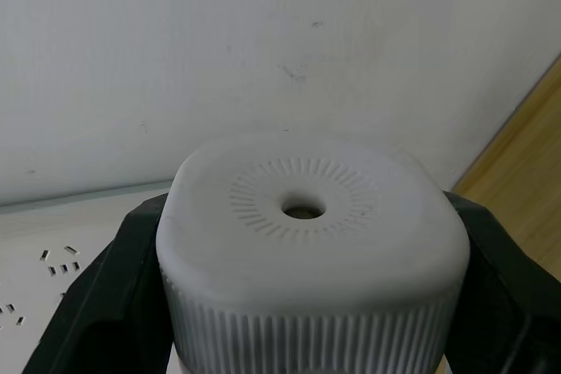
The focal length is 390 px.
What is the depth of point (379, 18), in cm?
21.9
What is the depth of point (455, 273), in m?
0.062
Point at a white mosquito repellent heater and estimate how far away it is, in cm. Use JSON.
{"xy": [313, 252], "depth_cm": 6.3}
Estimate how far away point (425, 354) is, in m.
0.066
